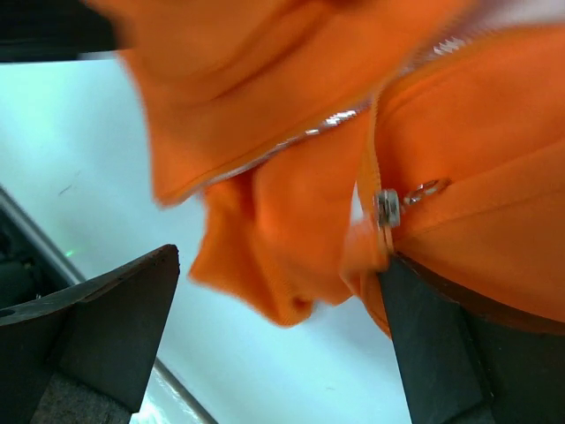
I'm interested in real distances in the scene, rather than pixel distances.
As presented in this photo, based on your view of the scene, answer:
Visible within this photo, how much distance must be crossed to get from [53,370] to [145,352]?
46 mm

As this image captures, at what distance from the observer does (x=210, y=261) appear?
0.194 m

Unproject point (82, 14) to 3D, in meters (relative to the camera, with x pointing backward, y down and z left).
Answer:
(-0.148, -0.084, 0.090)

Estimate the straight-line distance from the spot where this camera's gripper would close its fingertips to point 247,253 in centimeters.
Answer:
5.9

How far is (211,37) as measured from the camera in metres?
0.185

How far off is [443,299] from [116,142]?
285 mm

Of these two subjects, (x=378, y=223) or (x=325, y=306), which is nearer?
(x=378, y=223)

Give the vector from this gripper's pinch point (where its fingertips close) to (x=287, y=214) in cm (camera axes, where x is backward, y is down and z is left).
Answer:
(-3.9, -1.6, -0.4)

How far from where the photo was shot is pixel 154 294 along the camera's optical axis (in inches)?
4.89

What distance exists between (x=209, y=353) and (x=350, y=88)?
0.754 feet

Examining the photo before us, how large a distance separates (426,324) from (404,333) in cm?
2.1

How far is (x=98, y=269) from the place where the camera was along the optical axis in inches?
12.84

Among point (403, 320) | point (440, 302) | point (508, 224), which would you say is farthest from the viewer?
point (508, 224)

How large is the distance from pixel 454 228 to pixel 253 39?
0.436 feet

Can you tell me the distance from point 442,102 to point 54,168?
346 mm

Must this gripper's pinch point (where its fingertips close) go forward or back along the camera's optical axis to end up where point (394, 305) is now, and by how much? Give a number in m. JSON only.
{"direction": "back", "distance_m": 0.023}

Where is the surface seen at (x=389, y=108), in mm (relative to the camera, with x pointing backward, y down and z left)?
(-162, -48, -47)

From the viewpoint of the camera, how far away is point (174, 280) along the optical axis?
145 millimetres

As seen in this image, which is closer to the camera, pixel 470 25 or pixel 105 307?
pixel 105 307

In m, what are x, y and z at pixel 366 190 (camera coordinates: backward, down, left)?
(-0.151, -0.008, -0.033)

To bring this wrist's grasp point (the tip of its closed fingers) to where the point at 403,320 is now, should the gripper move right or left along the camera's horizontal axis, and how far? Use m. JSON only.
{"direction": "right", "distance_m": 0.044}

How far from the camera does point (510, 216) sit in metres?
0.139

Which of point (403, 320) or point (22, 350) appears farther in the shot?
point (403, 320)

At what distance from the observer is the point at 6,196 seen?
373 mm

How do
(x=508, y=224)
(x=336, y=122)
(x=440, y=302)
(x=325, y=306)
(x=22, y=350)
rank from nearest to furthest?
(x=22, y=350) < (x=440, y=302) < (x=508, y=224) < (x=336, y=122) < (x=325, y=306)

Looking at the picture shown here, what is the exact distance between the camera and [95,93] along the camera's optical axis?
291mm

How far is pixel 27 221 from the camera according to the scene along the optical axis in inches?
14.21
